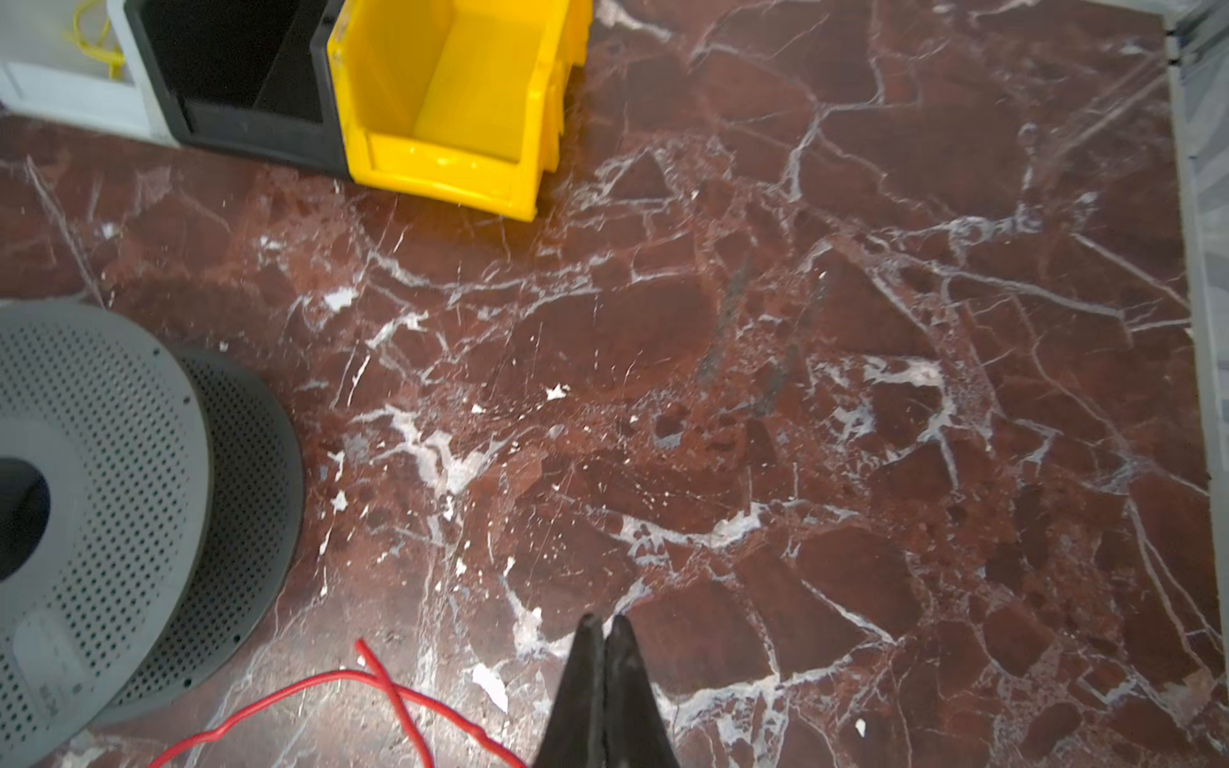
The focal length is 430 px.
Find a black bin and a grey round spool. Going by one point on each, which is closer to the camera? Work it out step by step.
Black bin: at (237, 57), depth ~ 29.9 cm
Grey round spool: at (100, 409), depth ~ 20.3 cm
Depths: 20.3 < 29.9
Answer: grey round spool
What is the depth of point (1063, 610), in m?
0.25
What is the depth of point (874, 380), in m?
0.28
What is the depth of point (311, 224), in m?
0.30
